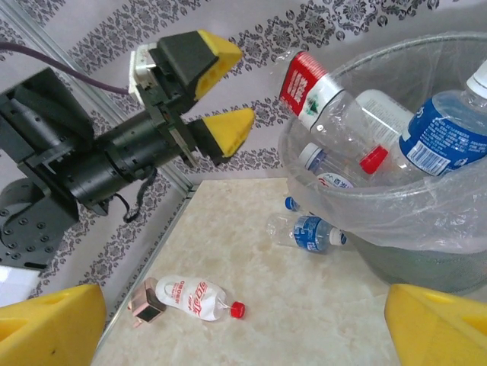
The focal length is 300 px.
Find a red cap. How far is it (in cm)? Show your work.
Position in the image: (370, 163)
Endpoints: (363, 170), (385, 149)
Apparent span = √((385 - 363)² + (170 - 149)²) = 30 px
Physical span ≈ 3.3 cm
Depth = focal length · physical span / apparent span = 300 · 3.3 / 30 = 33.0 cm
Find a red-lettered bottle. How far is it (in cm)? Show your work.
Position in the image: (327, 110)
Endpoints: (309, 130), (349, 93)
Apparent span = √((349 - 309)² + (130 - 93)²) = 54 px
Physical span ≈ 6.4 cm
Depth = focal length · physical span / apparent span = 300 · 6.4 / 54 = 35.6 cm
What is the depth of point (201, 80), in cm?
24.1
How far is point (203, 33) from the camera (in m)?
0.248
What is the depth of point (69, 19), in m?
0.649
